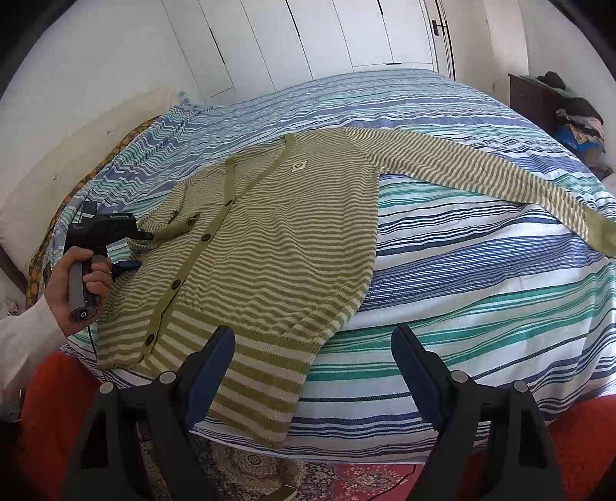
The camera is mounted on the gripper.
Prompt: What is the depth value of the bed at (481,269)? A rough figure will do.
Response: 16 cm.

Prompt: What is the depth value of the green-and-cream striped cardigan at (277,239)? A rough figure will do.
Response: 26 cm.

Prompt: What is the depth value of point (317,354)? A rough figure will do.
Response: 15 cm.

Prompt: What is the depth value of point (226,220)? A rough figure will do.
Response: 33 cm.

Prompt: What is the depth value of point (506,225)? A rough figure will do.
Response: 18 cm.

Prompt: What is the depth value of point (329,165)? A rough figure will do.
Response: 35 cm.

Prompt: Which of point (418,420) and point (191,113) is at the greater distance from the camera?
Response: Point (191,113).

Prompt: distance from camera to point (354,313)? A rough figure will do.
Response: 17 cm.

